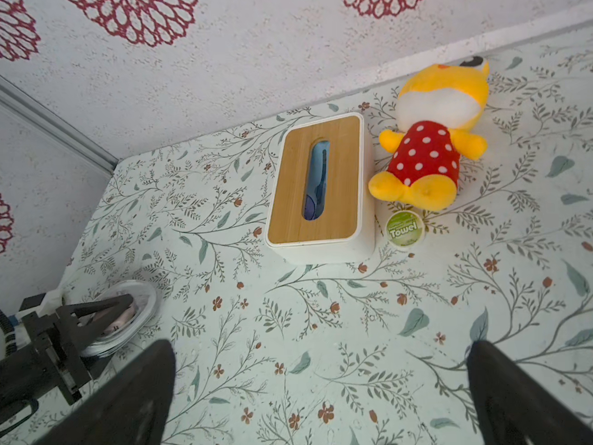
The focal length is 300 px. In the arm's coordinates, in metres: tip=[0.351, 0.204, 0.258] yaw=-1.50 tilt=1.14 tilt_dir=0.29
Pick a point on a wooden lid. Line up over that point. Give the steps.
Wooden lid: at (315, 184)
Going straight down, the gripper lands at: (439, 402)
Gap right in the image ≈ -0.102 m
Gap up in the image ≈ 0.223 m
Image right, in the arm's axes = (cos(yaw), sin(yaw)) = (cos(-1.50), sin(-1.50)) = (0.071, -0.997)
Image up, in the arm's axes = (-sin(yaw), cos(yaw)) = (0.997, 0.071)
Move = gap right × image right + gap up × image up = -0.102 × (0.071, -0.997) + 0.223 × (0.997, 0.071) = (0.215, 0.118) m
New position = tip + move = (0.351, 0.204) + (0.215, 0.118) = (0.566, 0.322) m
Distance to move = √(0.215² + 0.118²) = 0.245 m
Lined up already (within 0.02 m)? 0.245 ≥ 0.02, so no
